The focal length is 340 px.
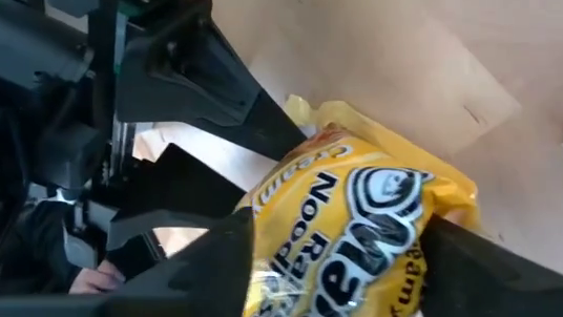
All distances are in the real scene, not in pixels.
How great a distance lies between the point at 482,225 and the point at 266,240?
7.6 cm

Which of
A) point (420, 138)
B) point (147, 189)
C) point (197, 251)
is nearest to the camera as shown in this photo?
point (197, 251)

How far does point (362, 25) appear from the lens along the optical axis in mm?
131

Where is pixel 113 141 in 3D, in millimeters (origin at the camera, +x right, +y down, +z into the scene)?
(-65, -7, 135)

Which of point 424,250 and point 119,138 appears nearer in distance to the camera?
point 424,250

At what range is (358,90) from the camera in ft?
0.458

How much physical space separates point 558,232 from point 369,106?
7.5 centimetres

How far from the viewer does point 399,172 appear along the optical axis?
0.085 meters

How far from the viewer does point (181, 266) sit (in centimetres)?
6.7

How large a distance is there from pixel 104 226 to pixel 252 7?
124mm

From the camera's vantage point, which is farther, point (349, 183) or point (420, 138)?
point (420, 138)

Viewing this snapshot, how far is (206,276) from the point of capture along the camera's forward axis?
0.211ft

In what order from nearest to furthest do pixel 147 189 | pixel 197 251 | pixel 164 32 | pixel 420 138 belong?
pixel 197 251 < pixel 164 32 < pixel 420 138 < pixel 147 189

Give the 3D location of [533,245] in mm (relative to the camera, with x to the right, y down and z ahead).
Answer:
(80, 28, 104)

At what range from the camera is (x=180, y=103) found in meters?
0.112

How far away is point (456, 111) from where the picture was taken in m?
0.112

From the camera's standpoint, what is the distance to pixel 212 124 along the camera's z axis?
4.59 inches

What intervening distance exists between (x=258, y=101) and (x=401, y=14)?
59mm

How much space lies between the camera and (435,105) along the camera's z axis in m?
0.117

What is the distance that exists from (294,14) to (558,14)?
0.100 metres

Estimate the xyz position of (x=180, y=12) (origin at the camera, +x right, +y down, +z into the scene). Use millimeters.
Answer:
(-31, -45, 107)

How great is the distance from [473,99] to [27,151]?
0.151 m

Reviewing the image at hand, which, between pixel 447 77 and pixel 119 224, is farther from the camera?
pixel 119 224
